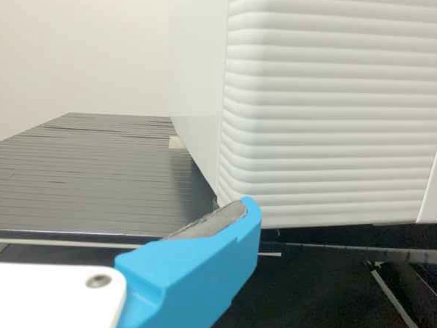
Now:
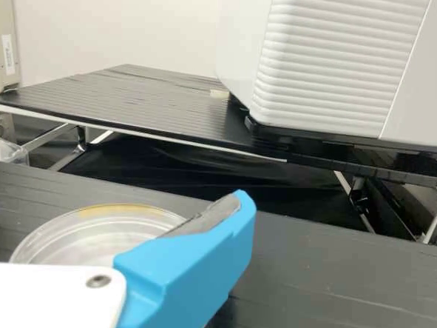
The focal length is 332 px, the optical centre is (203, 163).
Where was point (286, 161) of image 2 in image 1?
[280, 255]
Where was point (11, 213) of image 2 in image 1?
out of view
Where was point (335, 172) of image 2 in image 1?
hidden
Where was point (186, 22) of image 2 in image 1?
[133, 59]
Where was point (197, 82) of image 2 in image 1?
[152, 127]
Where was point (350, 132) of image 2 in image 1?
[376, 221]
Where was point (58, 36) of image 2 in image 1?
out of view
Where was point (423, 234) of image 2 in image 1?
out of view
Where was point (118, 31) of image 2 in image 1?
[56, 77]
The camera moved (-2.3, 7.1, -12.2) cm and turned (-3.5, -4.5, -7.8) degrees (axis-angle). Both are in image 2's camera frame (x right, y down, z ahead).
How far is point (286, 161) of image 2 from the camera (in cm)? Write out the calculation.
Match in image 1: (280, 255)
Lens distortion: small
Without the rotation = (280, 255) rotated by (3.5, 4.5, 7.8) degrees = (294, 246)
Parallax in y = 246 - 161 = 85 px
Pixels from centre = 246 - 163 = 83 px
Depth = (focal length · move down - pixels from centre · move ahead) / parallax = (332 · 7.1 - 83 · (-12.2)) / 85 = (2357.2 - (-1012.6)) / 85 = 3369.8 / 85 = 39.6 cm
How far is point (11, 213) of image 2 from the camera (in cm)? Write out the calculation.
Match in image 1: out of view, so can't triangulate
Depth ≈ 21.2 cm
